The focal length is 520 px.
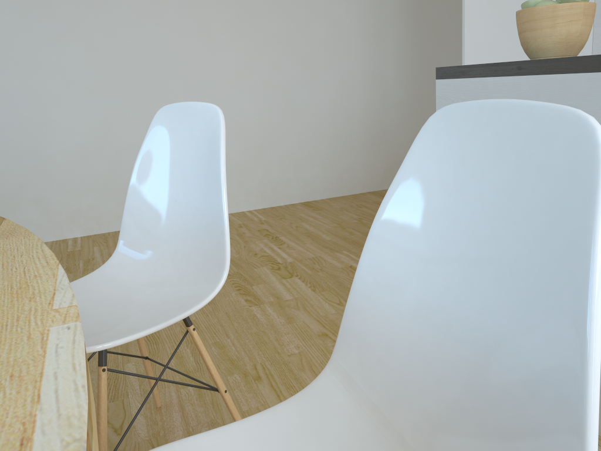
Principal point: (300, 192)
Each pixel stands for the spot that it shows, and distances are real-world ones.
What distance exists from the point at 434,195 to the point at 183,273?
81 centimetres

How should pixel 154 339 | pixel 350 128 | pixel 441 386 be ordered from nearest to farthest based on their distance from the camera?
pixel 441 386 < pixel 154 339 < pixel 350 128

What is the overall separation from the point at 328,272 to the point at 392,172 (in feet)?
6.55

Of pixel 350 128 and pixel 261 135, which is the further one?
pixel 350 128

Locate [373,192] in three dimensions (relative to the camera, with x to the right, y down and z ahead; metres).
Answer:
(0.60, 0.00, 4.27)

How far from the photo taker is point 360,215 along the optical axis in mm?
3608

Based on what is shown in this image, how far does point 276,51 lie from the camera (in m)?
3.82

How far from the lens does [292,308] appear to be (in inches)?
86.3

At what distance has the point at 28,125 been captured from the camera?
3.29m

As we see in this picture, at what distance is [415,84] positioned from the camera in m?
4.31

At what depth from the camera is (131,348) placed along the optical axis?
1.94 meters

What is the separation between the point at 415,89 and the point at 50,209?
291 centimetres

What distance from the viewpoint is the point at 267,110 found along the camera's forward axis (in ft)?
12.7

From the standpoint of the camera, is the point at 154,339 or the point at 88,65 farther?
the point at 88,65

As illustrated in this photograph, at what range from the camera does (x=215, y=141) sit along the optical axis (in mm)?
1233

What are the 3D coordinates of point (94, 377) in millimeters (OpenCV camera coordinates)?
(-694, 625, 1754)

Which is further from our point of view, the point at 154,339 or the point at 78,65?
the point at 78,65

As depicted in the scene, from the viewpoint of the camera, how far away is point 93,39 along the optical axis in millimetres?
3342

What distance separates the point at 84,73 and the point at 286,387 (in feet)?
8.52

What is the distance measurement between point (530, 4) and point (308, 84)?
255cm

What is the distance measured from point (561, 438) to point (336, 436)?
1.11ft

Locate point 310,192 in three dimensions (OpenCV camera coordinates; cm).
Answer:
(8, 0, 412)

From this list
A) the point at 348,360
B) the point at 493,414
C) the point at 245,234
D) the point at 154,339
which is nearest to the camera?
the point at 493,414
